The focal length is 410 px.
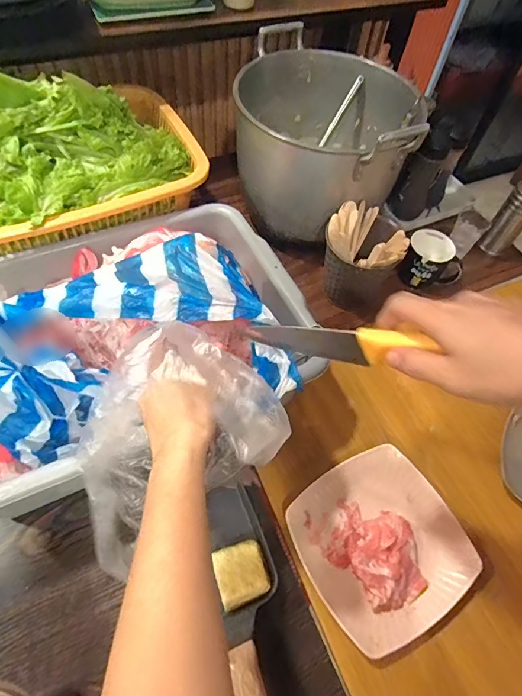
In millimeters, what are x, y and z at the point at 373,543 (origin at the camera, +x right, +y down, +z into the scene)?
(146, 254, 528)

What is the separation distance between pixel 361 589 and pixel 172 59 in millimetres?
1237

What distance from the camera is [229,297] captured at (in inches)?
17.69

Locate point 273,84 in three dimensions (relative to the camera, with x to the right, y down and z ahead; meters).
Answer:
(0.025, -0.544, 0.837)

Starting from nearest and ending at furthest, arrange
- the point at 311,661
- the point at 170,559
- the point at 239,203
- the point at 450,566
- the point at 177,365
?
the point at 170,559
the point at 177,365
the point at 311,661
the point at 450,566
the point at 239,203

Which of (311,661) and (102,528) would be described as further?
(311,661)

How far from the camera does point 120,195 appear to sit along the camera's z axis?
0.63 metres

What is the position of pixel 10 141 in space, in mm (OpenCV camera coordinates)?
(-367, -302, 595)

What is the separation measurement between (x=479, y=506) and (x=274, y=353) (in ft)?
1.31

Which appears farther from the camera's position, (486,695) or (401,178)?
(401,178)

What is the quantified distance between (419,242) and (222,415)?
0.62 meters

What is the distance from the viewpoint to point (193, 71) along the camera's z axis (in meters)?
1.10

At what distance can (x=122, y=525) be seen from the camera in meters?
0.41

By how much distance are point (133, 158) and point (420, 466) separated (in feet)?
2.16

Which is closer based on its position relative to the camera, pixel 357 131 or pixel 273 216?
pixel 273 216

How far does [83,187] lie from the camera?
630 mm

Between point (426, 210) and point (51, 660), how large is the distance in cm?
101.5

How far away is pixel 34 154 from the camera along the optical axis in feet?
2.02

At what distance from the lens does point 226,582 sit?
19.46 inches

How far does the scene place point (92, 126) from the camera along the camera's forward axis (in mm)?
639

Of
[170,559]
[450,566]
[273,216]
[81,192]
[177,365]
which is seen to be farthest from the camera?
[273,216]

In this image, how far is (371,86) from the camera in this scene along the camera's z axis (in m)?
0.78

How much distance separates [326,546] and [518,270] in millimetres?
732
